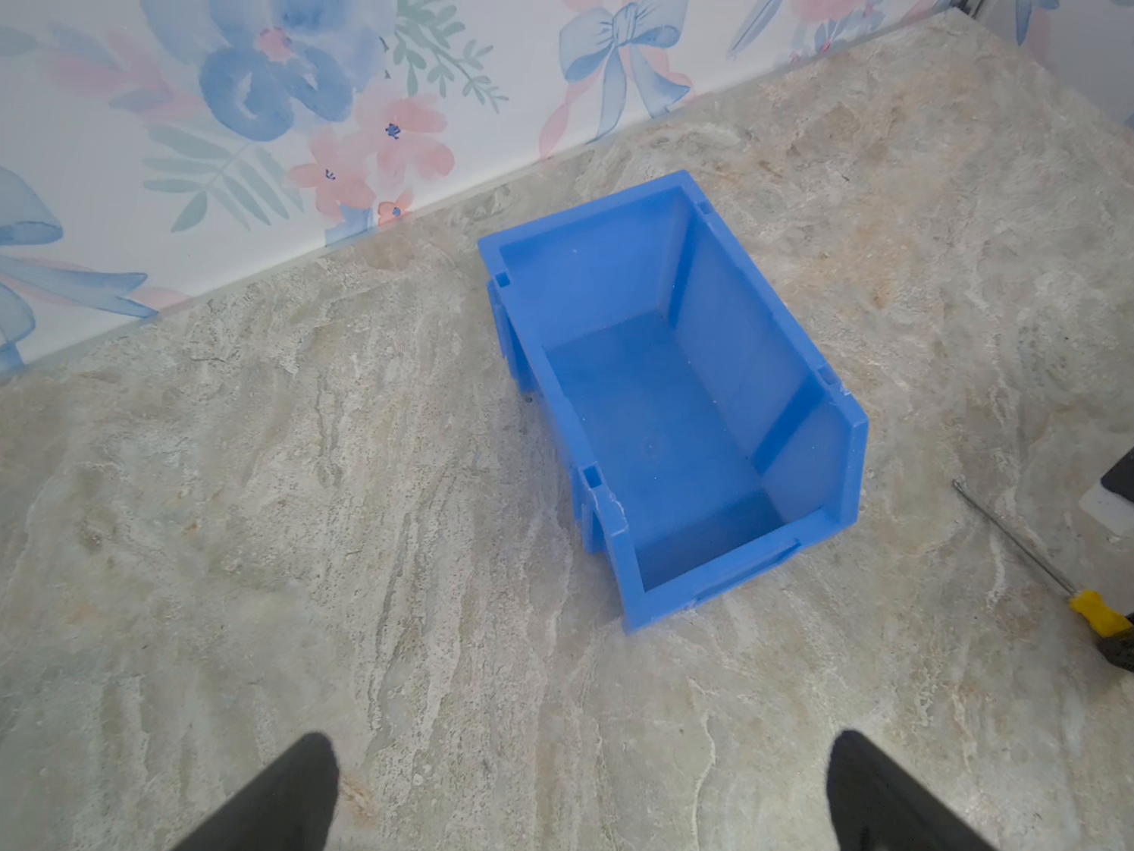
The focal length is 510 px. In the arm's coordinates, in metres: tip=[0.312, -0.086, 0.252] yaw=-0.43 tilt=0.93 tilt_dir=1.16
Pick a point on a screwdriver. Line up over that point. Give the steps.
Screwdriver: at (1106, 620)
Spot straight below the gripper: (591, 742)
Gap right in the image ≈ 0.325 m
Gap up in the image ≈ 0.060 m
Image right, in the arm's axes = (cos(yaw), sin(yaw)) = (cos(-0.43), sin(-0.43)) = (0.909, -0.417)
Image up, in the arm's axes = (-sin(yaw), cos(yaw)) = (0.417, 0.909)
Move = gap right × image right + gap up × image up = 0.325 × (0.909, -0.417) + 0.060 × (0.417, 0.909) = (0.320, -0.081) m
New position = tip + move = (0.312, -0.086) + (0.320, -0.081) = (0.632, -0.167) m
Distance to move = √(0.320² + (-0.081)²) = 0.330 m
Lined up to begin with (within 0.02 m)? 0.330 ≥ 0.02, so no
